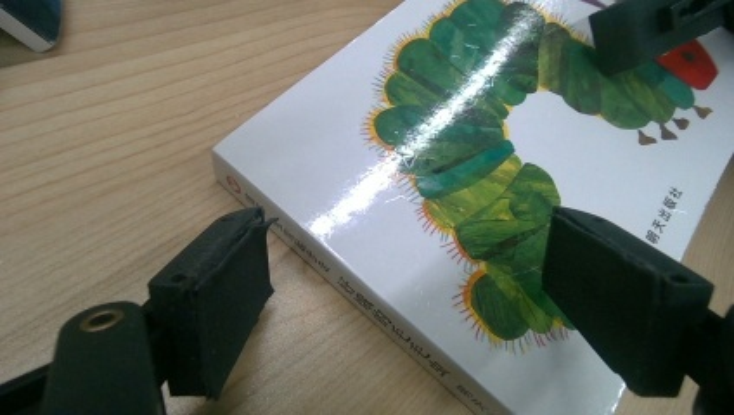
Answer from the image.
What depth would a depth sensor at the camera report for the spot at (x=25, y=204)? Use a full sentence.
Answer: The camera sees the spot at (x=25, y=204) at a depth of 10.7 cm.
is the spot at (x=444, y=76) behind the spot at (x=587, y=25) depth-wise
(yes/no)
Answer: No.
Compared with the spot at (x=438, y=144), is the spot at (x=556, y=310) closer to the camera? (yes/no)
Answer: Yes.
is the spot at (x=42, y=140) closer than 5.2 cm to the camera
(yes/no)
Answer: No.
In the actual world, the spot at (x=25, y=204) is how far from the spot at (x=438, y=144)? Use a full sentence.
Answer: The direct distance between the spot at (x=25, y=204) and the spot at (x=438, y=144) works out to 12.2 cm.
How far from the camera would you say the spot at (x=431, y=158) is? Use a full sentence.
Answer: From the lens, the spot at (x=431, y=158) is about 11.1 cm away.
What's the distance between the spot at (x=587, y=25) and the spot at (x=431, y=158)? Use a full sentence.
Answer: In the real scene, the spot at (x=587, y=25) and the spot at (x=431, y=158) are separated by 11.9 cm, point to point.
Find the distance between the spot at (x=556, y=310) and the spot at (x=42, y=140). Use a full sentence.
Answer: The actual distance between the spot at (x=556, y=310) and the spot at (x=42, y=140) is close to 16.1 cm.
